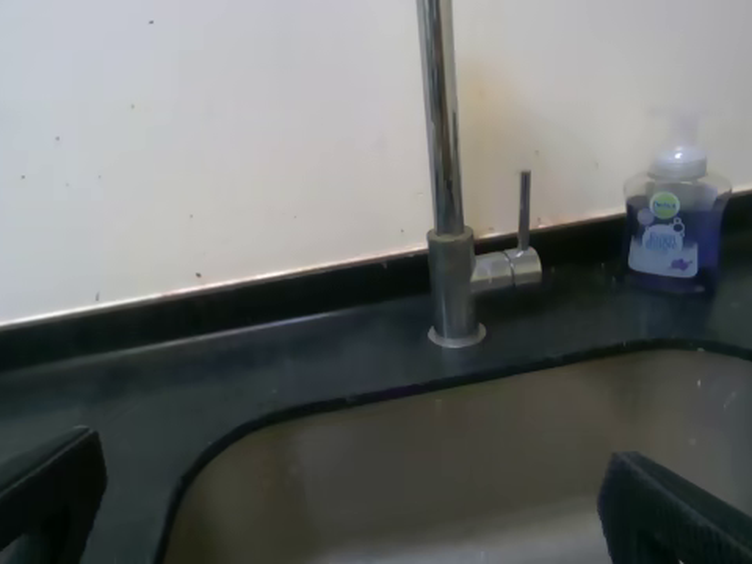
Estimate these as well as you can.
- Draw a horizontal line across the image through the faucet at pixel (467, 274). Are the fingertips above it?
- No.
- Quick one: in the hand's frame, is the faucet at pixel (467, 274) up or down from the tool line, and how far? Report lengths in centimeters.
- The gripper should go 11.7 cm down.
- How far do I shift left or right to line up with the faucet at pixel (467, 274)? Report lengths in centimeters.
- 9.0 cm right, roughly.
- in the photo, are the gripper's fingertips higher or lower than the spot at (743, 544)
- The gripper's fingertips are higher in the photo.
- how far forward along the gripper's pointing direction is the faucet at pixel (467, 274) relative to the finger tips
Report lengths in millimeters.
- Around 313 mm forward.
